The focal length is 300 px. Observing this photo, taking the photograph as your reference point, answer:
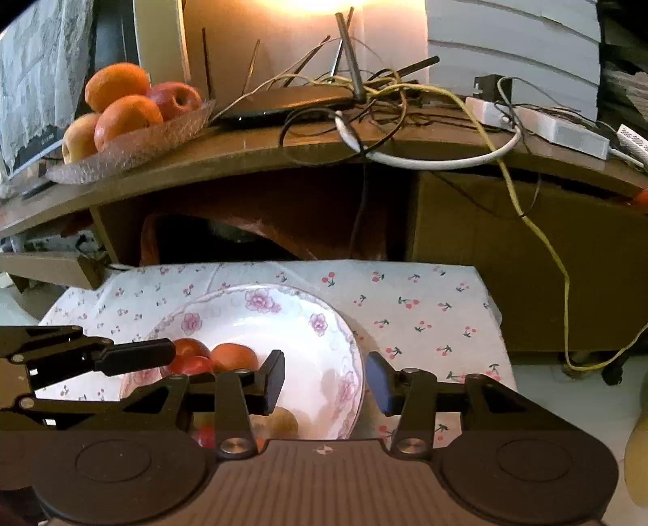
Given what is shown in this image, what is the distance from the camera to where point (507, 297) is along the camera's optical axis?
30.1 cm

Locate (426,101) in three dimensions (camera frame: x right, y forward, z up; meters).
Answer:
(0.186, 0.463, 0.343)

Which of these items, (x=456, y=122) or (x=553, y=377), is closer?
(x=456, y=122)

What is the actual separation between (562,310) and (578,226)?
116mm

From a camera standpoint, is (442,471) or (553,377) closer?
(442,471)

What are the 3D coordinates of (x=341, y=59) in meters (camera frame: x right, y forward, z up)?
(0.029, 0.479, 0.455)

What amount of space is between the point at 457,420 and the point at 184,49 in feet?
1.936

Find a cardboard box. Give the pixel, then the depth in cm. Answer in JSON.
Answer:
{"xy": [527, 258], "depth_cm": 26.4}

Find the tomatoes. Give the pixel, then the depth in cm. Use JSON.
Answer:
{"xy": [233, 356], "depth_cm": 19.0}

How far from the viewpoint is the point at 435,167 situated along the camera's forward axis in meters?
0.216

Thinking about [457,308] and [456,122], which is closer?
[457,308]

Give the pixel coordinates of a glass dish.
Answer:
(134, 149)

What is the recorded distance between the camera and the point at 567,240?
0.237 metres

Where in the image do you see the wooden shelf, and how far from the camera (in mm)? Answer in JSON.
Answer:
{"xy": [260, 155], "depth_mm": 244}

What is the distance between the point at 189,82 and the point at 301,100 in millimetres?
221

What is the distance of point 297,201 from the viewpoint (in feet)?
1.196

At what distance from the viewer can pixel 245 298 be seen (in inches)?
9.93

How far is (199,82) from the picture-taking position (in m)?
0.395

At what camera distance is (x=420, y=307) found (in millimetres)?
255

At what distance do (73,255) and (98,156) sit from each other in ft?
0.571

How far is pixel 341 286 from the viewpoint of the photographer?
0.930 feet

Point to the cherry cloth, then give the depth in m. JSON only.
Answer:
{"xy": [425, 308], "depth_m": 0.254}
